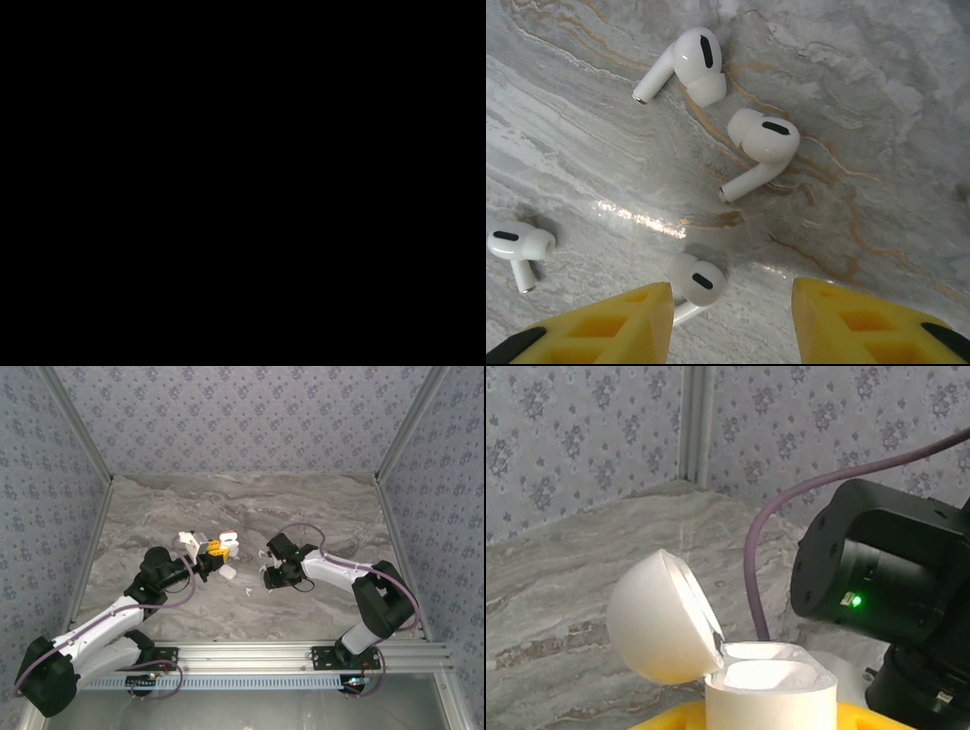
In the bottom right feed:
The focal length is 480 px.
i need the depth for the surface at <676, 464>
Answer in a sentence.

Looking through the camera, the surface at <676, 464> is about 930 millimeters away.

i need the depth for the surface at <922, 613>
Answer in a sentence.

Looking through the camera, the surface at <922, 613> is about 216 millimeters away.

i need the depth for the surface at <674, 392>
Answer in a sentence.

Looking through the camera, the surface at <674, 392> is about 857 millimeters away.

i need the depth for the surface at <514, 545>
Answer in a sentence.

Looking through the camera, the surface at <514, 545> is about 635 millimeters away.

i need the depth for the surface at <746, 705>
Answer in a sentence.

Looking through the camera, the surface at <746, 705> is about 68 millimeters away.

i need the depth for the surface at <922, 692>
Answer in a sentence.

Looking through the camera, the surface at <922, 692> is about 245 millimeters away.

